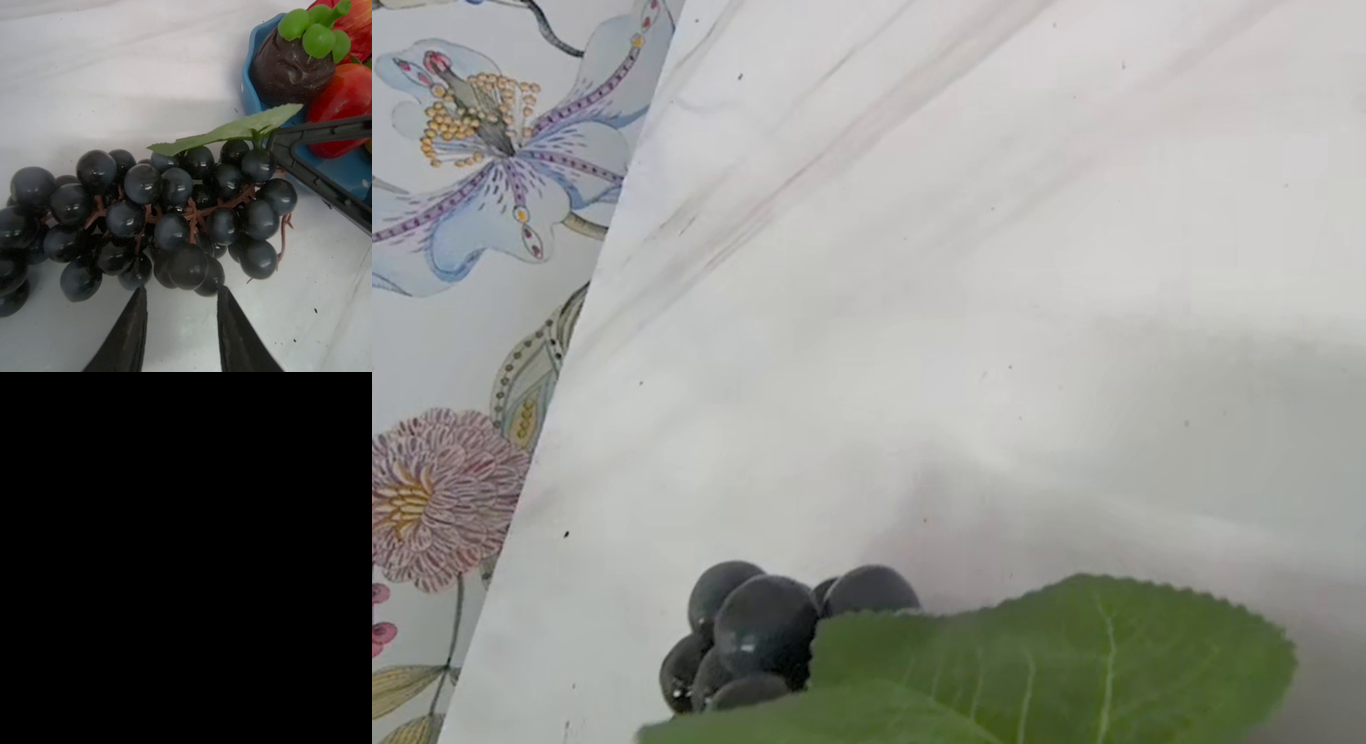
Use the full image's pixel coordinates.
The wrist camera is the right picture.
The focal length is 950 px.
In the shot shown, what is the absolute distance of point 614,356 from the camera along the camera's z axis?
0.447m

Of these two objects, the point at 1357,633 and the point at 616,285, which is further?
the point at 616,285

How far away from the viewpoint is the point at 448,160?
21.24 inches

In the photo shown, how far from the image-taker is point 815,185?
314 mm

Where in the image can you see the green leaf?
(993, 706)

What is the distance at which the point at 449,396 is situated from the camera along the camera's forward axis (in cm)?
55.5

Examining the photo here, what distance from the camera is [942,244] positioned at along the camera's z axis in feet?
0.782

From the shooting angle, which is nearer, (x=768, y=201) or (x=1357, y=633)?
(x=1357, y=633)

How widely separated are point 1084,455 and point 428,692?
1.633ft

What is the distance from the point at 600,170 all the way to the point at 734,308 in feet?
0.856

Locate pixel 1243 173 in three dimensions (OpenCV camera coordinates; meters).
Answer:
(0.066, -0.033, 0.157)

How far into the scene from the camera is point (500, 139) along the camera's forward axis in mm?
547

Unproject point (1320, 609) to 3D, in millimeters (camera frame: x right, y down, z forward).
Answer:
(64, 31, 125)

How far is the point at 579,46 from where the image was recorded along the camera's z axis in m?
0.555

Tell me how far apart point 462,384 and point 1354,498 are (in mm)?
511

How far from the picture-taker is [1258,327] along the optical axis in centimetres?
14.6

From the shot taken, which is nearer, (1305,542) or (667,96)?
(1305,542)

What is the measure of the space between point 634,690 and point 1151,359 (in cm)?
22.4
